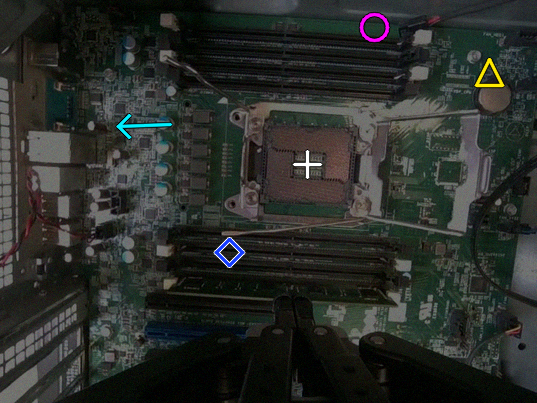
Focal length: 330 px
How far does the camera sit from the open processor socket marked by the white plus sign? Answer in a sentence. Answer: The open processor socket marked by the white plus sign sits 8.3 inches from the camera.
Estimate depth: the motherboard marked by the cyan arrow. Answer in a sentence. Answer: Relative to the camera, the motherboard marked by the cyan arrow sits at a depth of 8.4 inches.
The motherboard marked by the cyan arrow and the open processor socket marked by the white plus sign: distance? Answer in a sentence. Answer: distance from the motherboard marked by the cyan arrow to the open processor socket marked by the white plus sign is roughly 4.9 inches
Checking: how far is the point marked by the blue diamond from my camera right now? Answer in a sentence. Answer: Looking through the camera, the point marked by the blue diamond is about 8.5 inches away.
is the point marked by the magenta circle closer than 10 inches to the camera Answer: Yep.
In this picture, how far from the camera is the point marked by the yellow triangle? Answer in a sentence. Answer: The camera depth at the point marked by the yellow triangle is 8.1 inches.
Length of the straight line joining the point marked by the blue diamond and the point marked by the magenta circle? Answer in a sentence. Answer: From the point marked by the blue diamond to the point marked by the magenta circle it is 6.6 inches.
